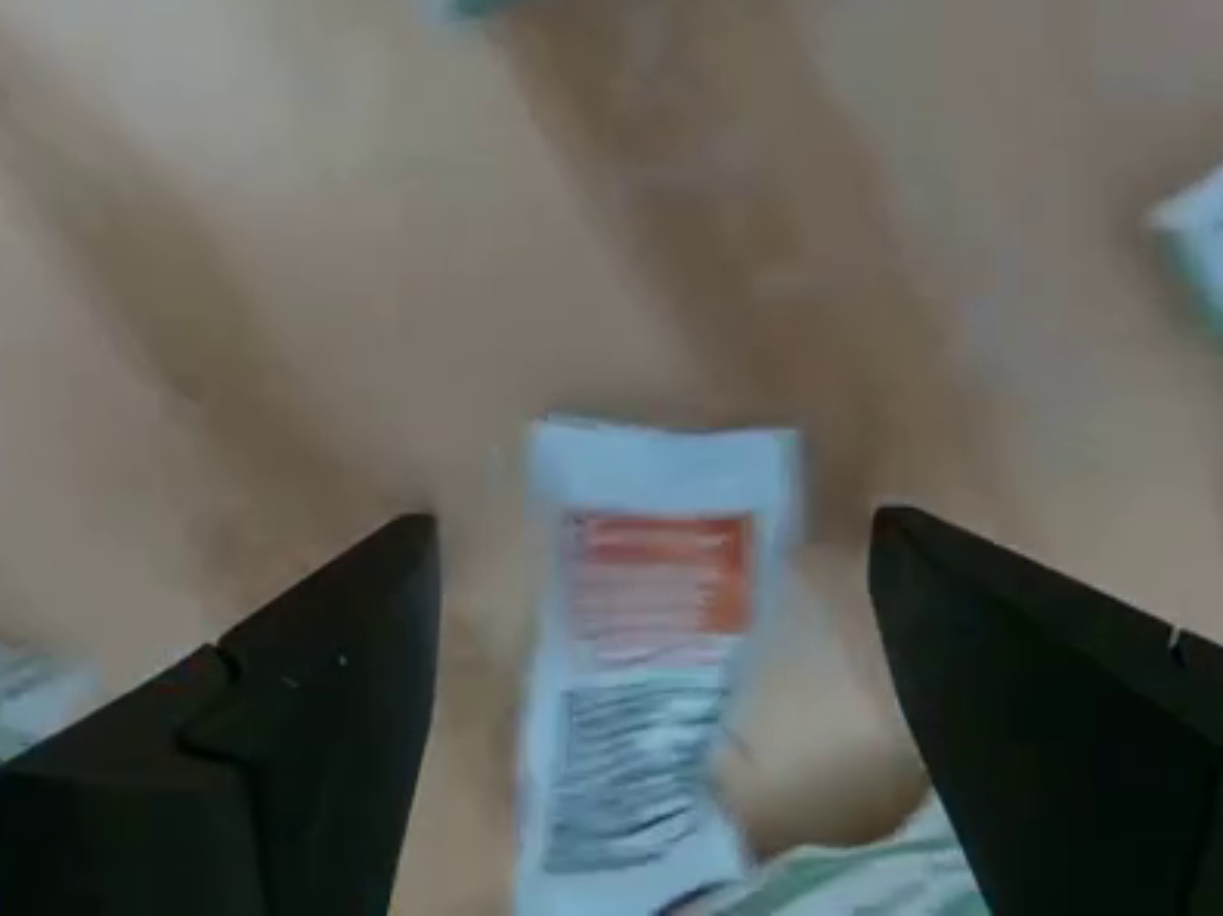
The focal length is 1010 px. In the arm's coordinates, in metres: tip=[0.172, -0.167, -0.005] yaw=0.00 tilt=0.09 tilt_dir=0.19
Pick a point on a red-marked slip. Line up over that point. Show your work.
Red-marked slip: at (639, 654)
Where the gripper would land: (649, 543)
Gap right in the picture ~ -0.001 m
Gap up in the picture ~ -0.013 m
Picture right, in the arm's axes = (cos(yaw), sin(yaw)) = (cos(0.00), sin(0.00)) = (1.000, 0.000)
Picture up, in the arm's axes = (-sin(yaw), cos(yaw)) = (0.000, 1.000)
Move = gap right * picture right + gap up * picture up = -0.001 * (1.000, 0.000) + (-0.013) * (0.000, 1.000) = (-0.001, -0.013) m
Goal = tip + move = (0.172, -0.167) + (-0.001, -0.013) = (0.171, -0.180) m
Distance to move = sqrt((-0.001)**2 + (-0.013)**2) = 0.013 m
Lined up before the move (within 0.02 m)? 0.013 < 0.02, so yes
